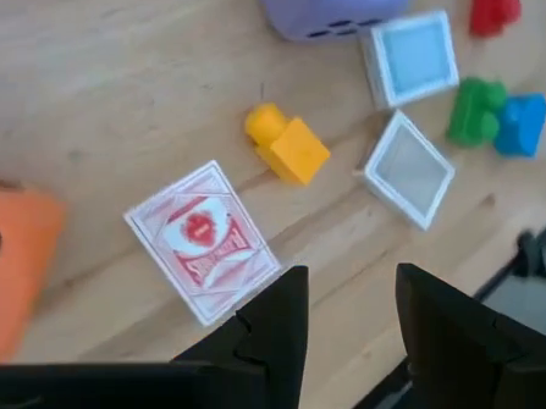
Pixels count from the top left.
The z-distance from the camera to the spot at (487, 100) is 13.6 inches.
The distance between the lens and the spot at (330, 352) is 13.0 inches.
The distance from the camera to the spot at (525, 186) is 17.3 inches.
The spot at (28, 32) sits 8.7 inches from the camera.
